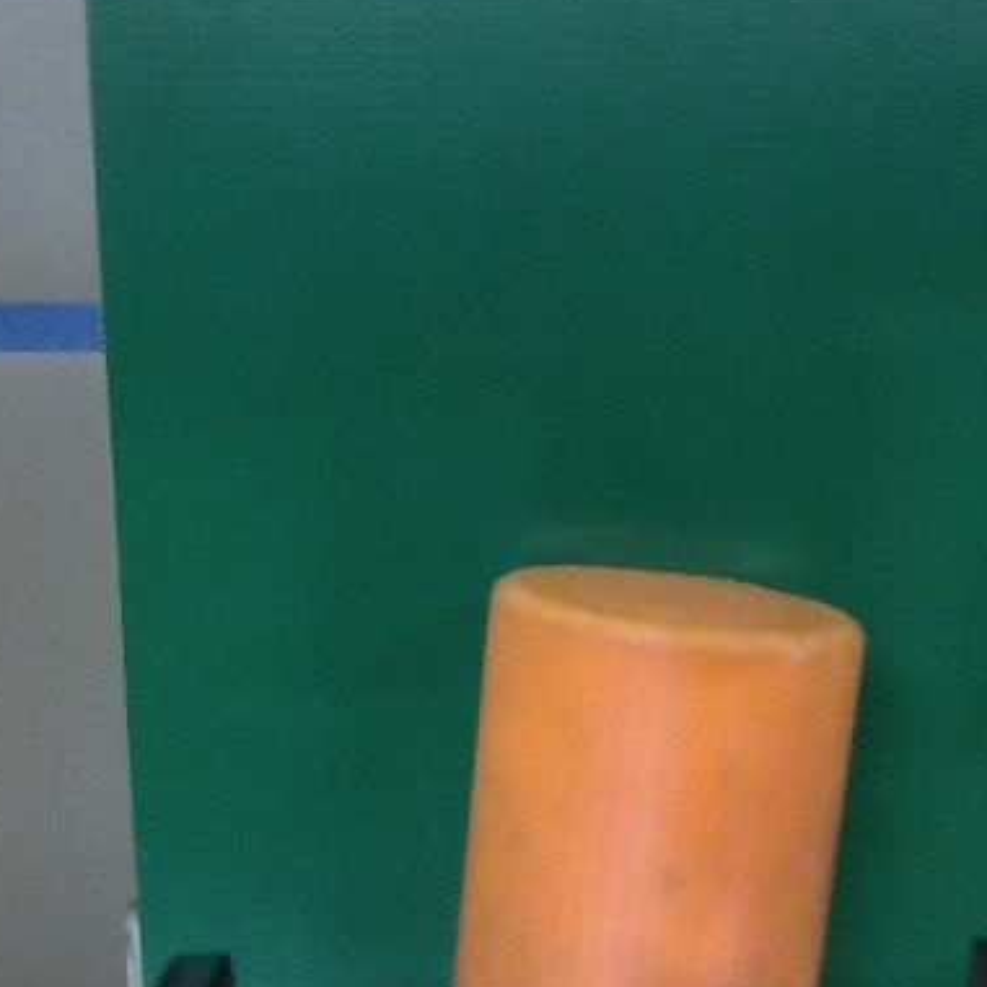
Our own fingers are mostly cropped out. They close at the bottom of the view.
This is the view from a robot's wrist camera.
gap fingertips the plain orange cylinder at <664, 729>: 4 centimetres
